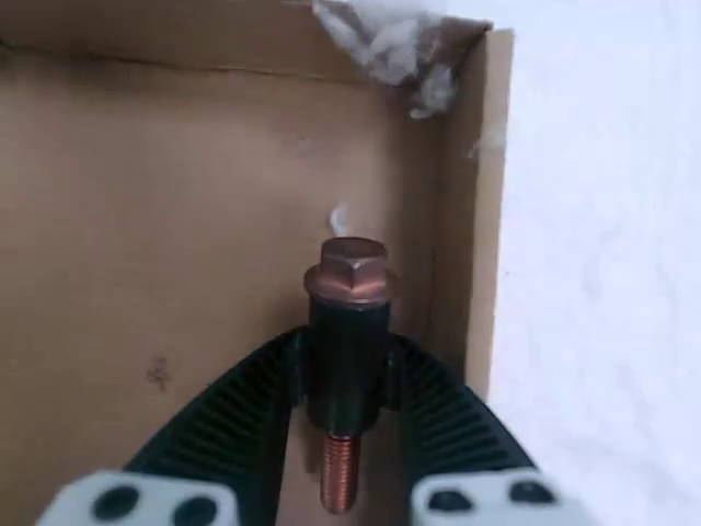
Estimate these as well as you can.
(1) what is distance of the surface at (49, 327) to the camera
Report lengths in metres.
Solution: Approximately 0.161 m.
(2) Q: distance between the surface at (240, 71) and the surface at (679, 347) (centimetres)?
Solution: Approximately 16.1 cm.
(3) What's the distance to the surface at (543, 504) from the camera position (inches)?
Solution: Approximately 2.9 in.
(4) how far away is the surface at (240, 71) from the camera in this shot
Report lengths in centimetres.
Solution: Approximately 15.7 cm.
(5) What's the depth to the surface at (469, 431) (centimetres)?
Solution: Approximately 9.2 cm.
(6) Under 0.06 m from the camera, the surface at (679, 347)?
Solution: No.
